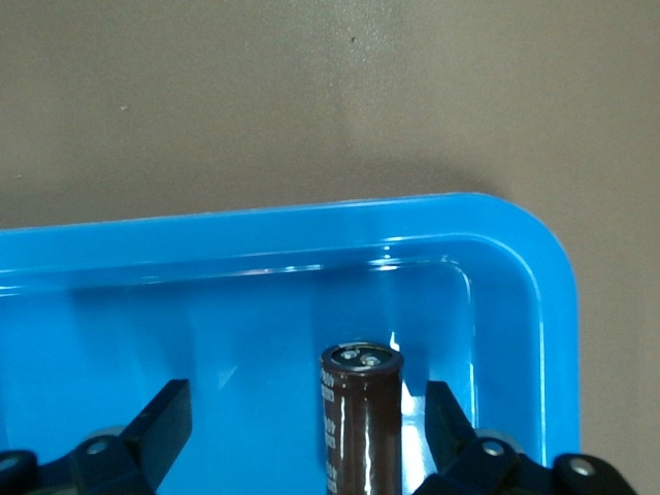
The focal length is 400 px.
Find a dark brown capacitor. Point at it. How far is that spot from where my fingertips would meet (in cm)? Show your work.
Where the fingertips would meet: pixel (308, 403), depth ~ 16.4 cm
Dark brown capacitor: pixel (361, 371), depth ~ 13.1 cm
Forward = object depth - fingertip depth = 13.1 - 16.4 = -3.3 cm
Right of the fingertips ~ 2.0 cm
Down from the fingertips ~ -2.3 cm
Distance = sqrt(forward**2 + right**2 + down**2) = sqrt((-3.3)**2 + 2.0**2 + (-2.3)**2) = 4.5 cm
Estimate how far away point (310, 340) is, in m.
0.16
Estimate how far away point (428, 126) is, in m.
0.15
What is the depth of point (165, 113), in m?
0.15
